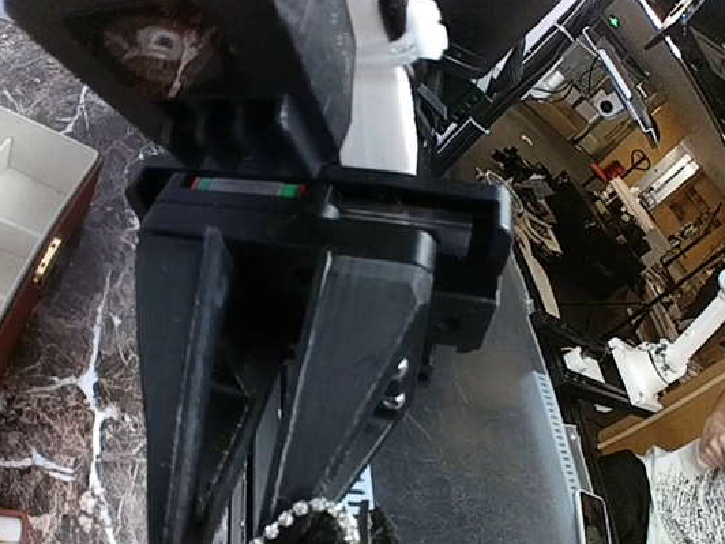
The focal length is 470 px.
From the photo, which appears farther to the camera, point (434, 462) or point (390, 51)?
point (434, 462)

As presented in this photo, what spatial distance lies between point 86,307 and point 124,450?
0.113 meters

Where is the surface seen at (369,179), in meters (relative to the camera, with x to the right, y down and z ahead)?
(0.002, -0.022, 0.108)

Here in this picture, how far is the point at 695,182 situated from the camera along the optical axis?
3.819 metres

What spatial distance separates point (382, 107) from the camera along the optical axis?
0.308ft

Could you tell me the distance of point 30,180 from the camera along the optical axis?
1.080ft

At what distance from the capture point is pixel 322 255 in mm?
95

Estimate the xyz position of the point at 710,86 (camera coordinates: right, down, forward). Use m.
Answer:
(3.612, -1.915, 3.654)

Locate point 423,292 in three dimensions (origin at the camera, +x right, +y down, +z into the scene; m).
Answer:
(0.012, 0.004, 0.091)

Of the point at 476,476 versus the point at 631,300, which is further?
the point at 631,300

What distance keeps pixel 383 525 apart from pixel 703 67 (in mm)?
5556

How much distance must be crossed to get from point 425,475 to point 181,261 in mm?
381

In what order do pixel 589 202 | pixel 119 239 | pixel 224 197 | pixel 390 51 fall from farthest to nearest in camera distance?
1. pixel 589 202
2. pixel 119 239
3. pixel 224 197
4. pixel 390 51

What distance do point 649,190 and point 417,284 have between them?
16.459 feet

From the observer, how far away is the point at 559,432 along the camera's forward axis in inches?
23.67

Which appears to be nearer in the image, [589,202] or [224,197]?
[224,197]

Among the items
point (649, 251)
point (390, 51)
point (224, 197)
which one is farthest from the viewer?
point (649, 251)

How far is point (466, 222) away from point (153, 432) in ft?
0.273

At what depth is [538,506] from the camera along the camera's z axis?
480mm

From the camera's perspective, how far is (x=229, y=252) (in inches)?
3.93

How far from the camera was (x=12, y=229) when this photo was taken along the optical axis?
0.880 ft

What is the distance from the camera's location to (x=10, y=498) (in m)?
0.199

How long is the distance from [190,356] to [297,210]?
0.039 meters
